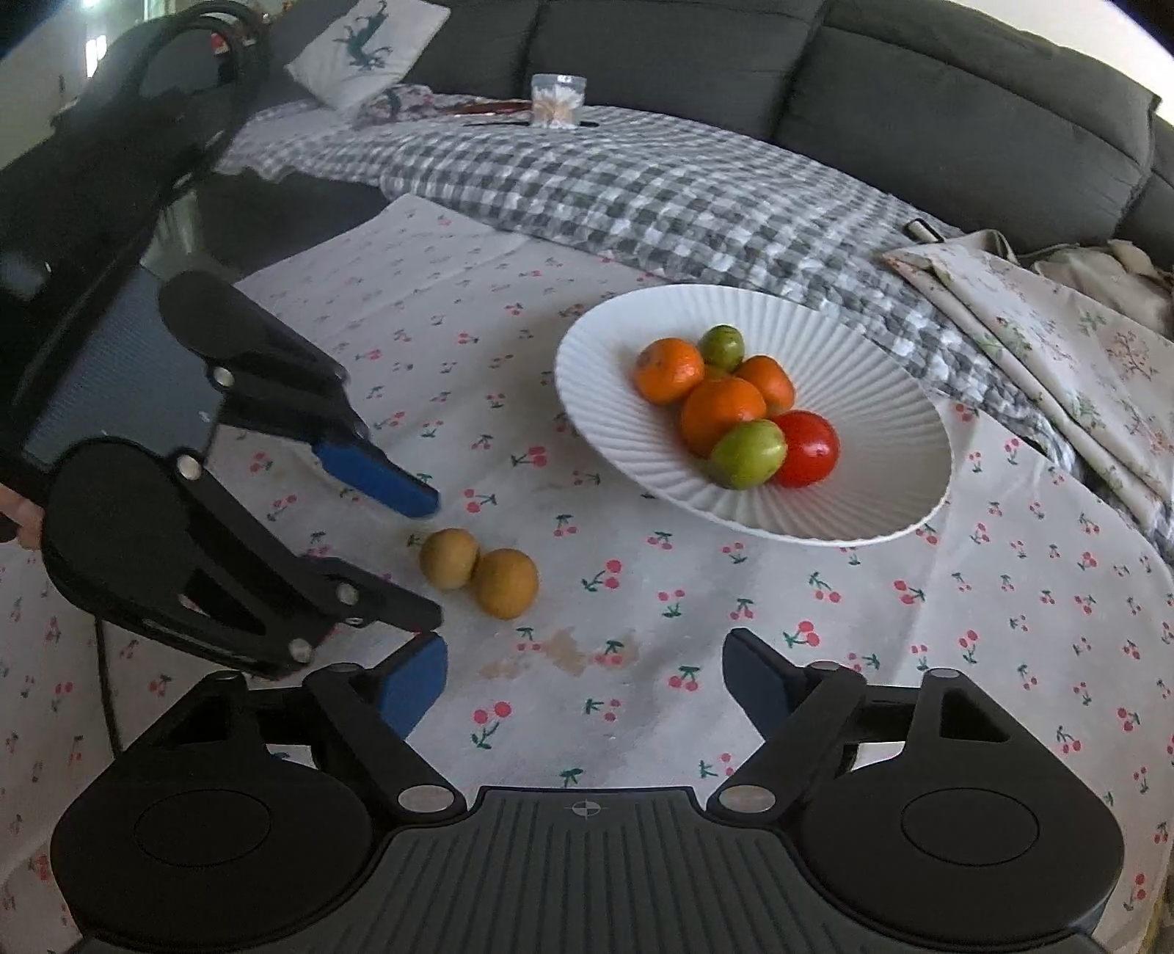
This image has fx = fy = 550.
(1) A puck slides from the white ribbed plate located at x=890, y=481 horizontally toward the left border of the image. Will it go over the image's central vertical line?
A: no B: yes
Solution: B
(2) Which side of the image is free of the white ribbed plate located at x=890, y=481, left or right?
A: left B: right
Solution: A
